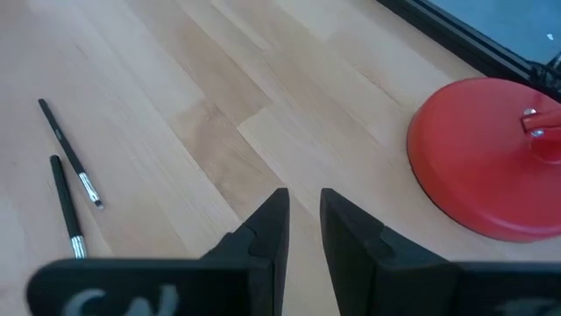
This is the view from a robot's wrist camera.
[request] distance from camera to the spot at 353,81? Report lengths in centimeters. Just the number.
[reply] 29.6
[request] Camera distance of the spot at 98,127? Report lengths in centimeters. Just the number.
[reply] 27.2
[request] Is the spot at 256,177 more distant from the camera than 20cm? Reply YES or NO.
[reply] YES
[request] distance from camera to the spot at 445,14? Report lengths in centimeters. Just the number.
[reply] 31.8
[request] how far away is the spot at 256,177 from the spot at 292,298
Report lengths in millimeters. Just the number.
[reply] 100
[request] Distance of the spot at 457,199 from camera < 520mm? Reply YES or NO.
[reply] YES
